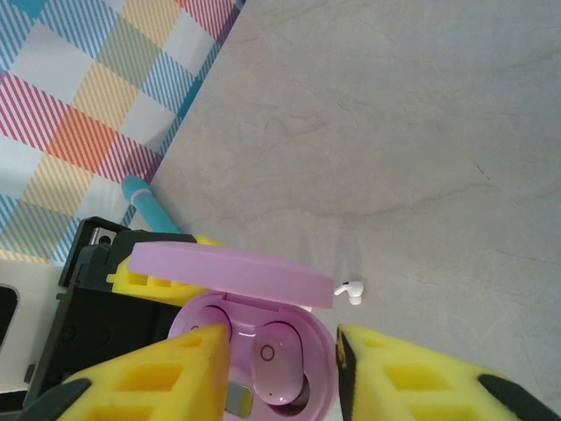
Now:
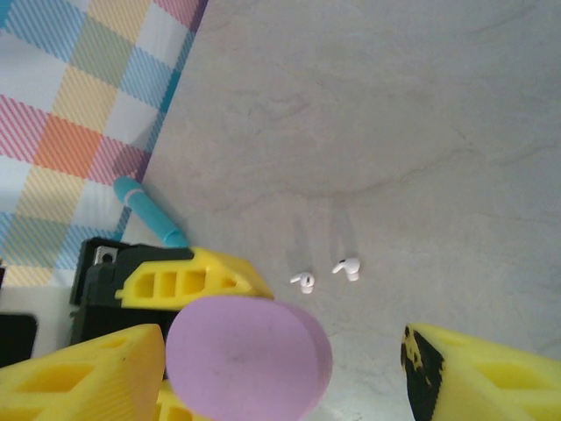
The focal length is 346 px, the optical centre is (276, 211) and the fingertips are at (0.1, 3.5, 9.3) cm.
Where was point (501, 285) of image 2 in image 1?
[511, 326]
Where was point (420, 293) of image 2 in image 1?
[424, 325]
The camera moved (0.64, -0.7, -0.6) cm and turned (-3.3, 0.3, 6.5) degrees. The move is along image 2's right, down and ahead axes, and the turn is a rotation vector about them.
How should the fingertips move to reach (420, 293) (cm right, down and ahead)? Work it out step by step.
Same point in image 1: (424, 325)
Lens distortion: small
Corrected for the turn = (424, 325) rotated by (3.3, -0.3, -6.5) degrees = (430, 286)
Parallax in x = 430 − 420 = 10 px
Pixels from centre = 430 − 276 = 154 px
Depth = (focal length × move right − pixels from centre × move ahead) ÷ parallax = (346 × 0.64 − 154 × (-0.6)) ÷ 10 = (221.44 − (-92.4)) ÷ 10 = 313.84 ÷ 10 = 31.4 cm
Right of the camera = (x − centre x) × depth ÷ focal length = (420 − 276) × 31.4 ÷ 346 = 13.1 cm
Down from the camera = (y − centre y) × depth ÷ focal length = (293 − 211) × 31.4 ÷ 346 = 7.4 cm
Offset = (right, down, depth) − fingertips = (13.1, 7.4, 31.4) − (0.1, 3.5, 9.3) = (13.0, 3.9, 22.1) cm
If I closed now, would that point be between the fingertips? no
